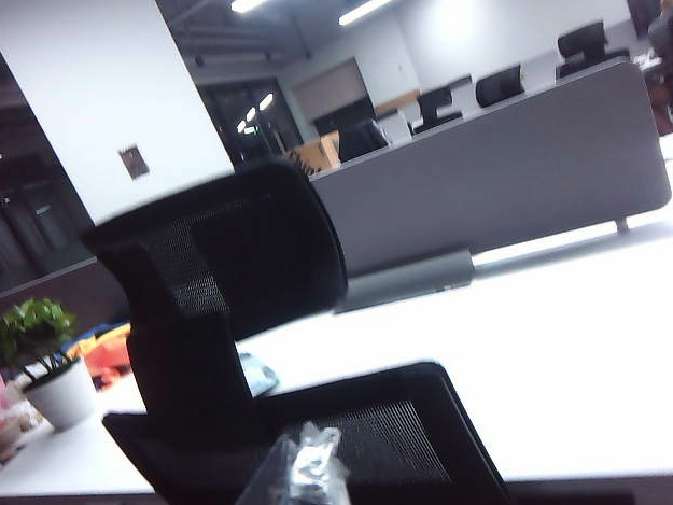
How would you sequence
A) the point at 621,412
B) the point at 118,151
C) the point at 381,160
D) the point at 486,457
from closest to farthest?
the point at 486,457, the point at 621,412, the point at 381,160, the point at 118,151

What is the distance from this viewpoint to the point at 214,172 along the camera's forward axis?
395.1 cm

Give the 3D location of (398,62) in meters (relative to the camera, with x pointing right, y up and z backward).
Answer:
(0.744, 2.257, -5.837)

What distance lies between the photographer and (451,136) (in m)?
1.091

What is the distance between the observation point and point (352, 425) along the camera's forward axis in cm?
45.7

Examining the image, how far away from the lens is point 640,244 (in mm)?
957

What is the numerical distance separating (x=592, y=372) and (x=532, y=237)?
1.749ft

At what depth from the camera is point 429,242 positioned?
123.6 cm

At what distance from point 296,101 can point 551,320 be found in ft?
20.277

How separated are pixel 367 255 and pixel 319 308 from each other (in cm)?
86.3

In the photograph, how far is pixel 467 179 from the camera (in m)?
1.130

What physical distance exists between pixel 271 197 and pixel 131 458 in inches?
16.15

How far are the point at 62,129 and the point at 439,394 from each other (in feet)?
10.852

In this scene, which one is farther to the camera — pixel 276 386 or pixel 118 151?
pixel 118 151

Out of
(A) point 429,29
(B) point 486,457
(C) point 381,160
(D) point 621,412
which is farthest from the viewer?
(A) point 429,29

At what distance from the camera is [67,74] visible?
10.232 feet

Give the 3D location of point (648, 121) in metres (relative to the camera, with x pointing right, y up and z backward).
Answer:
(0.621, 0.261, -0.969)

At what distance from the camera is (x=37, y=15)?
3.011m

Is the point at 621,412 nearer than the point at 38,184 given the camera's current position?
Yes

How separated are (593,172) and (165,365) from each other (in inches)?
37.70

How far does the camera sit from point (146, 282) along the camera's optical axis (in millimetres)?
505

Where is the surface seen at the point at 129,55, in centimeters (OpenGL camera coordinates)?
(-145.1, 138.4, -347.6)
